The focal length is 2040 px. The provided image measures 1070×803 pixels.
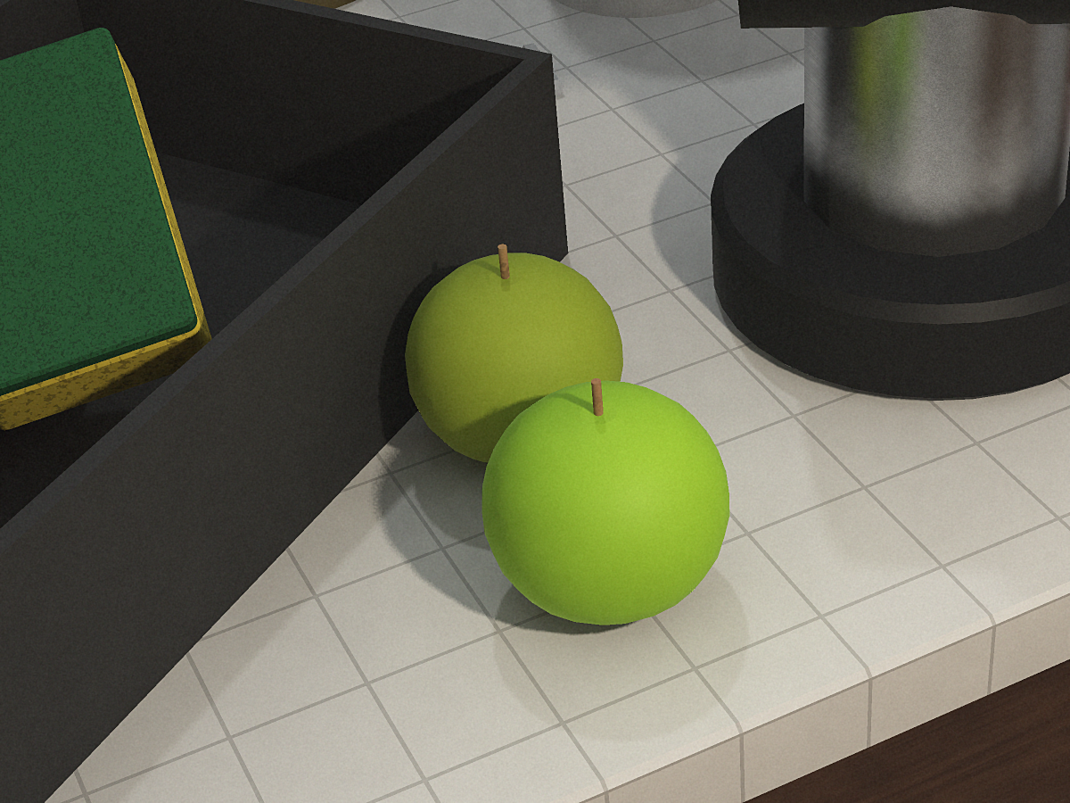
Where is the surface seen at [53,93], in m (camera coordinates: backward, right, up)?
(-0.575, -0.136, 0.087)

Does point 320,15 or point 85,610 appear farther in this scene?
point 320,15

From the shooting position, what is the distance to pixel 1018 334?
0.590 meters

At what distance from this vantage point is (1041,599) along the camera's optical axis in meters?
0.540

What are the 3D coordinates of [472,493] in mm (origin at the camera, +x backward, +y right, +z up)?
(-591, -18, -27)

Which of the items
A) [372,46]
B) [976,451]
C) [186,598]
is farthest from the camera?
[372,46]

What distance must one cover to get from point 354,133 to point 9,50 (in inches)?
4.90

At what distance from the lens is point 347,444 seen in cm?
59.3

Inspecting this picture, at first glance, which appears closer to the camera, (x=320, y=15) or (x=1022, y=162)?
(x=1022, y=162)

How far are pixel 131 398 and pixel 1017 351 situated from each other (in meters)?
0.269

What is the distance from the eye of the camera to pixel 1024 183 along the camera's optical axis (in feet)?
1.962

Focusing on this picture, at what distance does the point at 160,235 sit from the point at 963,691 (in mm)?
249

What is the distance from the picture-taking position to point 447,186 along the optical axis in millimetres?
605

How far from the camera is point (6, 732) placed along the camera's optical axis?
0.490 meters

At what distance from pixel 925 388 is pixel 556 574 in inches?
5.84

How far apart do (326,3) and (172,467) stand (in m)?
0.366

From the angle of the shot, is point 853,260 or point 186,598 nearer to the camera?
point 186,598

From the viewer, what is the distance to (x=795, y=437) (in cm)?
60.0

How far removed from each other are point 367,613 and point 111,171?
0.141 meters

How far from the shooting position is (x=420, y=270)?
1.980 ft

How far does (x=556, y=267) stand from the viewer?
1.910ft

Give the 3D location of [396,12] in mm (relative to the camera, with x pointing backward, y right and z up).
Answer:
(-835, -57, 159)

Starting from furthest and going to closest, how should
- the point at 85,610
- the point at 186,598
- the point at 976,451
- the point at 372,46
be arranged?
the point at 372,46
the point at 976,451
the point at 186,598
the point at 85,610
